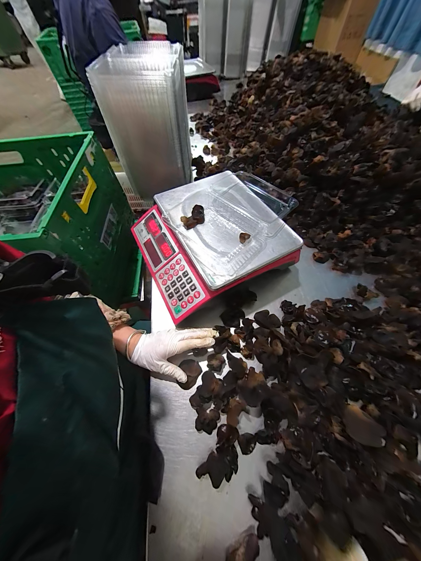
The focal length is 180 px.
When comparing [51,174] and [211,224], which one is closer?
[211,224]

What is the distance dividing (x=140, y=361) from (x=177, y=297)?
133mm

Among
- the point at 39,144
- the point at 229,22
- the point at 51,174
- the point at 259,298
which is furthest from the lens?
the point at 229,22

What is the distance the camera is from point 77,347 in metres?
0.204

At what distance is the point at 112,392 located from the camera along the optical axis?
0.218 meters

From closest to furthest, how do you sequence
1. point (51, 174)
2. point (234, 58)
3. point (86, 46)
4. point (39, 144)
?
point (39, 144), point (51, 174), point (86, 46), point (234, 58)

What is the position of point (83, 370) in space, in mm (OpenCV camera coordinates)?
(-138, 98, 199)

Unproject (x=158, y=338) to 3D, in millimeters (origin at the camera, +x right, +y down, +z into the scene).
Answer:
(-99, 109, 344)

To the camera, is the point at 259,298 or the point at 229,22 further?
the point at 229,22

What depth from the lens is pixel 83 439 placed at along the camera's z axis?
169 millimetres

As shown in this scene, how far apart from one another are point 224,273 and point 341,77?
0.914 meters

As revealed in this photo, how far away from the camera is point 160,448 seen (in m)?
0.294

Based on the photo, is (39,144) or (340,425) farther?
(39,144)

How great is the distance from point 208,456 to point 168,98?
673 mm

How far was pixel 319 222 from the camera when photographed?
19.81 inches

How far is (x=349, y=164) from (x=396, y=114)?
84.2 centimetres

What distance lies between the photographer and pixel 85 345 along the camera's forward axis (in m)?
0.215

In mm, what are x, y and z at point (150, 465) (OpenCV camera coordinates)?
(-91, 280, 276)

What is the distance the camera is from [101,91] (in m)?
0.376

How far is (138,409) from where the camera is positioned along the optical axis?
290 millimetres

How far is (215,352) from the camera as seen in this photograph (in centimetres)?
36.3

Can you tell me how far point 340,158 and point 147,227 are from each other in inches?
21.29

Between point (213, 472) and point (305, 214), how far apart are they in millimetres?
592
